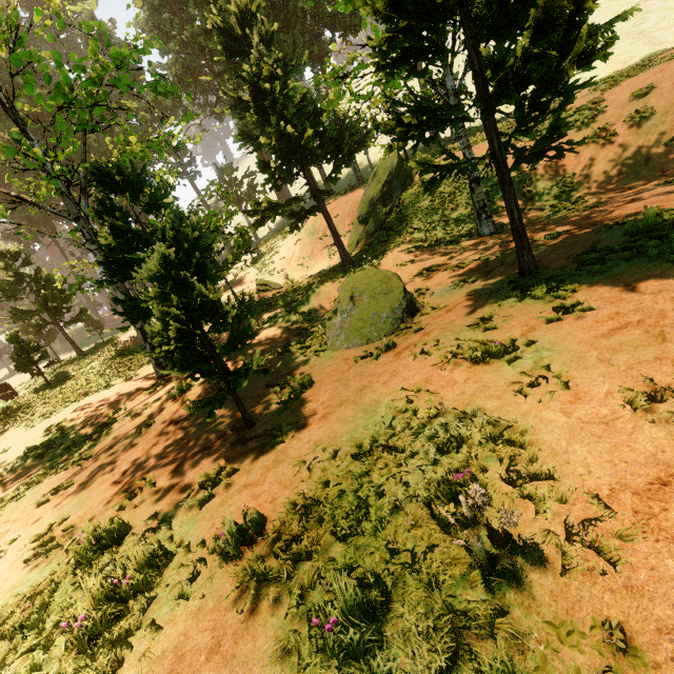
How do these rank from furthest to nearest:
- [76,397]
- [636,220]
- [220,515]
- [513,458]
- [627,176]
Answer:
[76,397] → [627,176] → [636,220] → [220,515] → [513,458]

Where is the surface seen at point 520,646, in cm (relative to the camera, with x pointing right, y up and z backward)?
(122, -205, -223)

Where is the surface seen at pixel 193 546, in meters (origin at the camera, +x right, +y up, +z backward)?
(-1.83, -2.66, -4.29)

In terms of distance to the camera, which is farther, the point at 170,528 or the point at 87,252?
the point at 87,252

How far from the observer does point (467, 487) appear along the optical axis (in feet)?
11.2

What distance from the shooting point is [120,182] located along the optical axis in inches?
288

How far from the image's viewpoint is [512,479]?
3299 mm

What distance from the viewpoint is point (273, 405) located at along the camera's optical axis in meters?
7.21

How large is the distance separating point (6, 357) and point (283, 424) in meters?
71.8

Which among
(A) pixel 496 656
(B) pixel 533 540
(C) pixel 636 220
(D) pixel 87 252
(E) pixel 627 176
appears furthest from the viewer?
(D) pixel 87 252

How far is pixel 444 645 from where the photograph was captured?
233 centimetres

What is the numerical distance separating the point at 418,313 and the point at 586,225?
18.6ft

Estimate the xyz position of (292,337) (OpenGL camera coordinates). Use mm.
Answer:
(-1517, -18, -11422)

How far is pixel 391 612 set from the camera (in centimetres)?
271

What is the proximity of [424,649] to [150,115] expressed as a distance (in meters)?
48.1

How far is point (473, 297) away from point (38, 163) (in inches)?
468

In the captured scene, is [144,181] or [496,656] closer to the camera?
[496,656]

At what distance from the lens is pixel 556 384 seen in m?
4.32

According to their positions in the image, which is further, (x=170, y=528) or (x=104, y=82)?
(x=104, y=82)

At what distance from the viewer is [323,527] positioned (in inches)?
141

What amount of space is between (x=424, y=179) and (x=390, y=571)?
21.0m

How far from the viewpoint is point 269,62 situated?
48.7 feet

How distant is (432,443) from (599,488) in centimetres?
168
